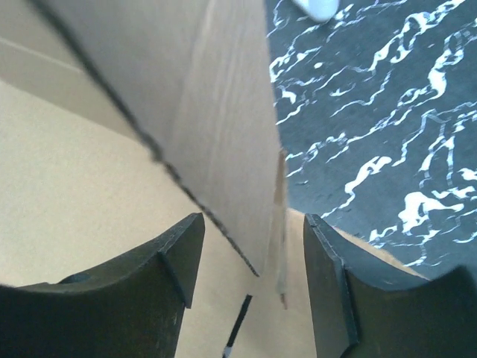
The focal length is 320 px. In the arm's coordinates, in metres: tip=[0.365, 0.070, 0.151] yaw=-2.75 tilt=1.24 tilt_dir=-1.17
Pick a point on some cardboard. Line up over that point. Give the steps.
Cardboard: pixel (75, 198)
Spot straight below the gripper: (261, 260)
Offset right in the image ~ -0.158 m
Offset up in the image ~ 0.051 m
Image right, in the arm's axes = (cos(yaw), sin(yaw)) = (cos(-2.75), sin(-2.75)) = (-0.924, -0.382)
Image up, in the arm's axes = (-sin(yaw), cos(yaw)) = (0.382, -0.924)
Move = offset right * image right + offset up * image up = -0.158 * (-0.924, -0.382) + 0.051 * (0.382, -0.924) = (0.165, 0.013) m
Target = tip + move = (0.365, 0.070) + (0.165, 0.013) = (0.530, 0.083) m
Length of the move = sqrt(0.165**2 + 0.013**2) = 0.166 m
Already lined up (within 0.02 m)? 0.166 >= 0.02, so no
